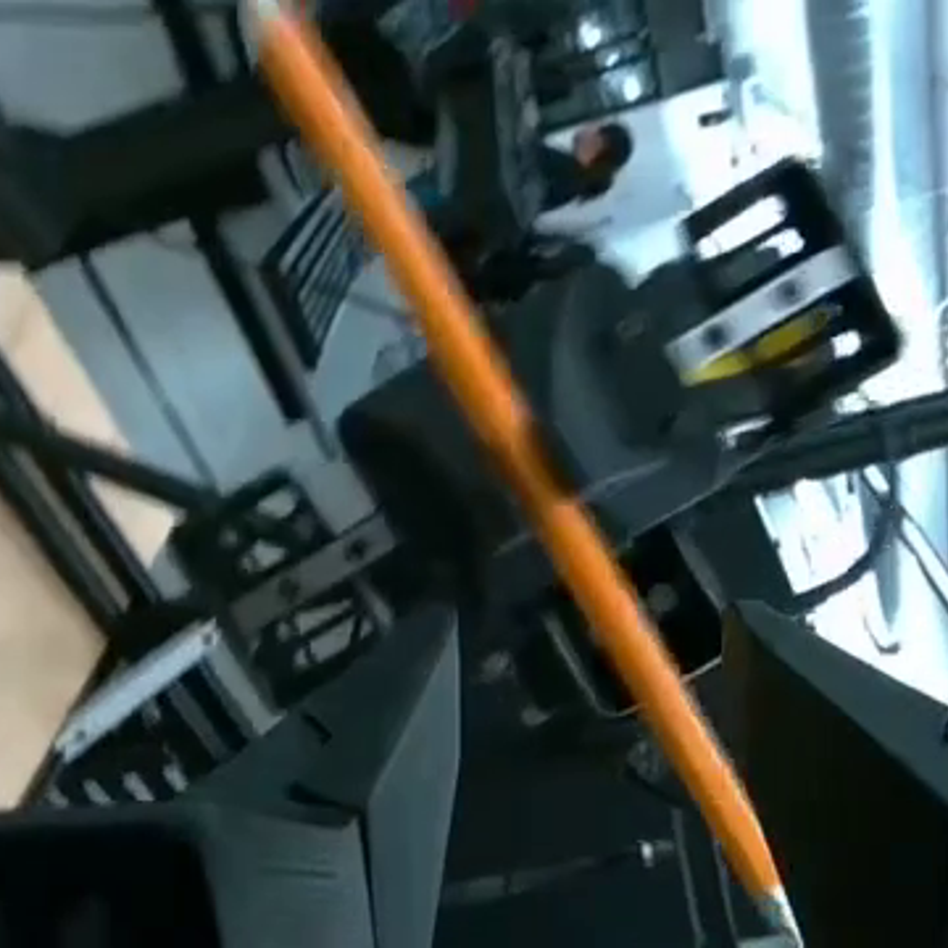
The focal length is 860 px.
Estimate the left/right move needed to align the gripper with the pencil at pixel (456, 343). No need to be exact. Just about 2 cm left.
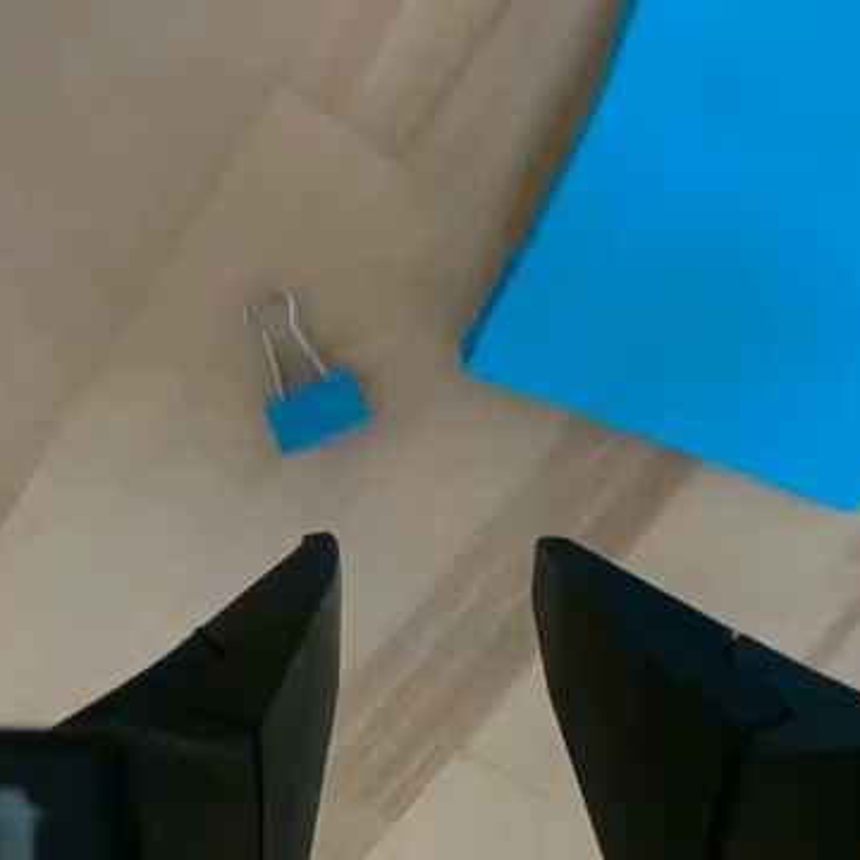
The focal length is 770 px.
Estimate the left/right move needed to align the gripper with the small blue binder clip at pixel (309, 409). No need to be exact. Just about 2 cm left.
